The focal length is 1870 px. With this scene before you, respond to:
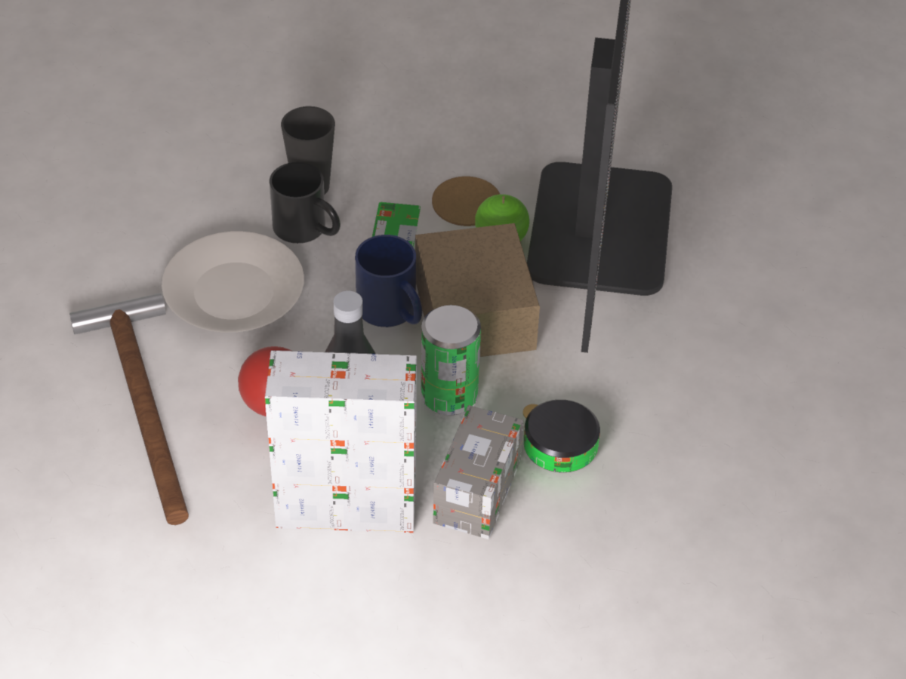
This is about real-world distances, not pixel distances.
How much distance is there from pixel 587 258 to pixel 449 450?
403 millimetres

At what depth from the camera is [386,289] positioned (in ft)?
7.189

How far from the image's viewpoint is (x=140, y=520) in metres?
2.038

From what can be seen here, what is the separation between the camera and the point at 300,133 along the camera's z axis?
93.28 inches

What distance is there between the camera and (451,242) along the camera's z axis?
223.1 cm

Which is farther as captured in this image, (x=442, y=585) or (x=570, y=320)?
(x=570, y=320)

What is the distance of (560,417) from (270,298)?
401 millimetres

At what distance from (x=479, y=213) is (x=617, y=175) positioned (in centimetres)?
21.8

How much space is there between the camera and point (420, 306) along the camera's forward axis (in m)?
2.183

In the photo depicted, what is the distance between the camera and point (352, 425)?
6.239 feet

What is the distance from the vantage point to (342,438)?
1.917 m

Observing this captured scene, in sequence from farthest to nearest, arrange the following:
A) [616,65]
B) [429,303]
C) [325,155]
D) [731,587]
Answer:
[325,155]
[429,303]
[731,587]
[616,65]

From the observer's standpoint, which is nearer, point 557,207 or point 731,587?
point 731,587

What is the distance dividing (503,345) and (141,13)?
812 mm

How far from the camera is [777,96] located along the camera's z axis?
2543mm

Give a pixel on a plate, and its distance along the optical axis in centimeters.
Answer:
(232, 281), 228.0 centimeters

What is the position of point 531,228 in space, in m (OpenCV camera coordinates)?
(0.100, -0.139, 2.359)

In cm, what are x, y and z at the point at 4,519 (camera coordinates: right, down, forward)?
(-48.8, 19.6, 203.5)
